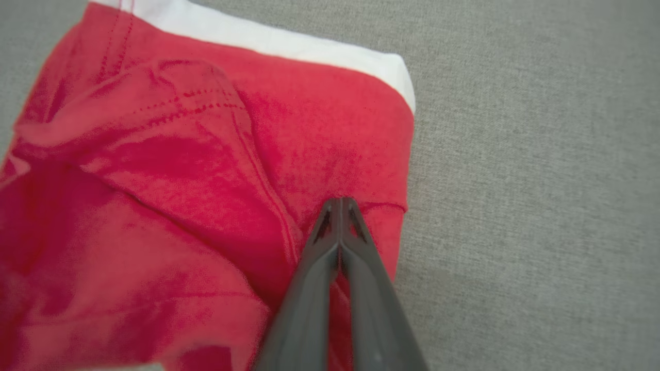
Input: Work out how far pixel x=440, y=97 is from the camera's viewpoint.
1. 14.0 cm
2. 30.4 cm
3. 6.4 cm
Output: 1
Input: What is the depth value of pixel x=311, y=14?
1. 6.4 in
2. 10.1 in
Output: 1
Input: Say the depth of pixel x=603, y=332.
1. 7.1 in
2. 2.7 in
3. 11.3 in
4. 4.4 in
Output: 4
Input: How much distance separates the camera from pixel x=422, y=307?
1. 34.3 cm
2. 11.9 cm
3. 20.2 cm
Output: 2
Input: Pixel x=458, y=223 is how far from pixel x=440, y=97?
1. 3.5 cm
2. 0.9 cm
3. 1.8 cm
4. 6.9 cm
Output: 4
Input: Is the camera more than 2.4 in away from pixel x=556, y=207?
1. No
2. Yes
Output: 2
